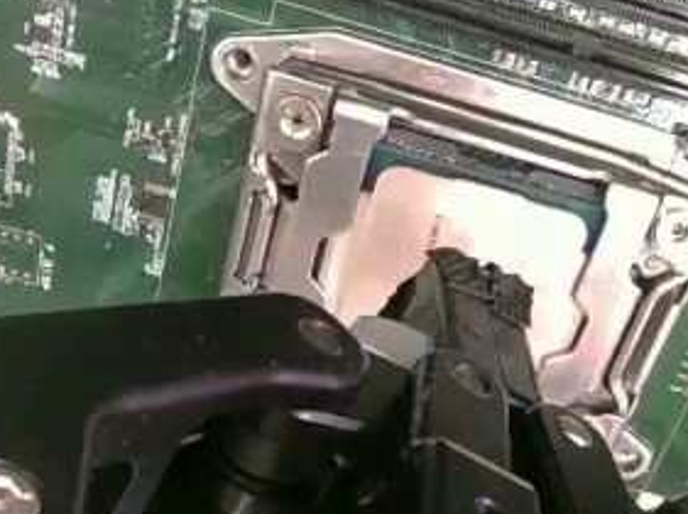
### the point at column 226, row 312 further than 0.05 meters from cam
Yes

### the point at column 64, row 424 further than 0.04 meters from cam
Yes

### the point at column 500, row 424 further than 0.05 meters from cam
Yes

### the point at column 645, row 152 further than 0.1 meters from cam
Yes

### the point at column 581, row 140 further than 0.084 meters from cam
Yes

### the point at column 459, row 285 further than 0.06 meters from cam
Yes

